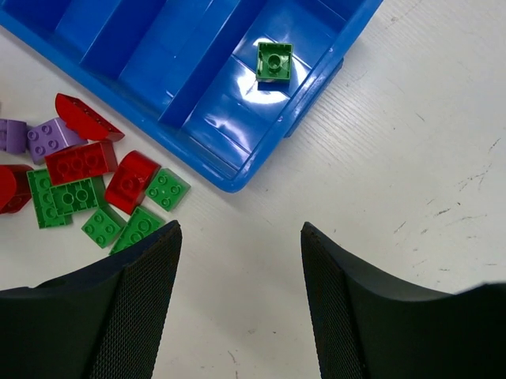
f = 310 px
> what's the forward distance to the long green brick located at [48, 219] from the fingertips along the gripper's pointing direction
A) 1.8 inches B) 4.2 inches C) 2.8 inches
B
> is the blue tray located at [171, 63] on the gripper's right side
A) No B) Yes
A
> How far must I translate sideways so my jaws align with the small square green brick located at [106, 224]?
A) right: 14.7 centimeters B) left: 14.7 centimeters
B
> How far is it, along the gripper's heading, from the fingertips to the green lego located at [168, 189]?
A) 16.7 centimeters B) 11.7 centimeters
B
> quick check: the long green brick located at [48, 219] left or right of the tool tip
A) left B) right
A
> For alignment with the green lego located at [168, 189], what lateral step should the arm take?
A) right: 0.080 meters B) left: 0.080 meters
B
